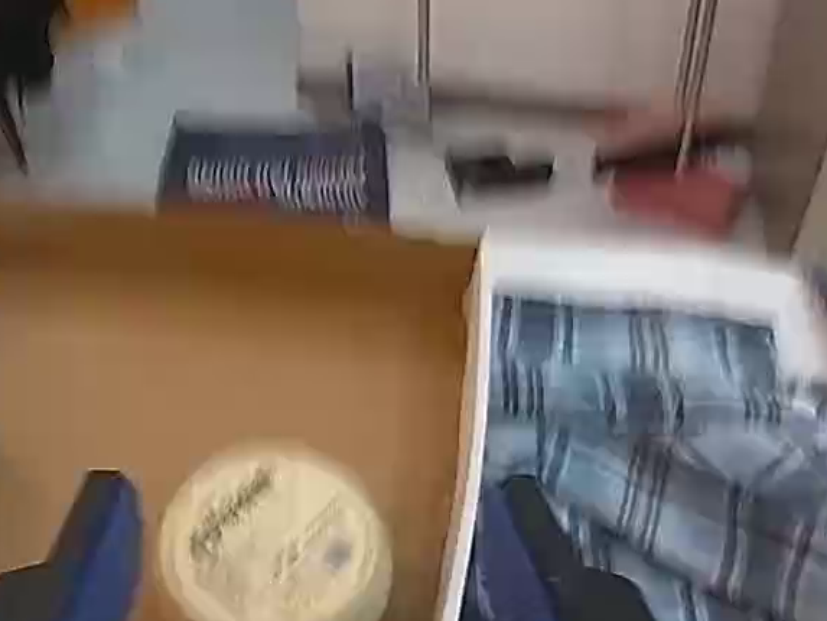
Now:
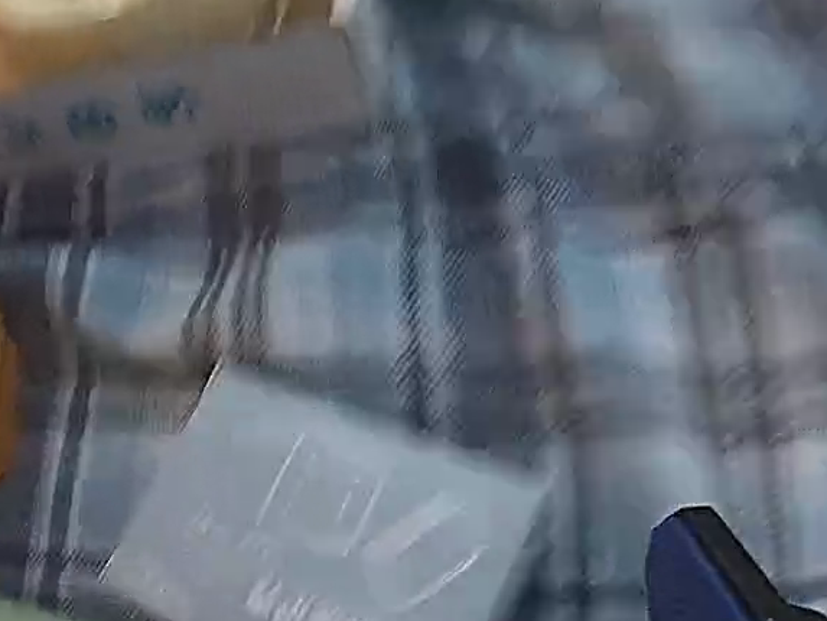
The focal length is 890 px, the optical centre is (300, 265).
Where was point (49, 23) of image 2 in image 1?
out of view
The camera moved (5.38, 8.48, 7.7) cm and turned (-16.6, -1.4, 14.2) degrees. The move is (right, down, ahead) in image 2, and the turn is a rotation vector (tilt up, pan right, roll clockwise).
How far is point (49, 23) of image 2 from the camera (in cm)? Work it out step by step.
Same point in image 1: out of view, so can't triangulate
Depth by eye ~ 17.8 cm
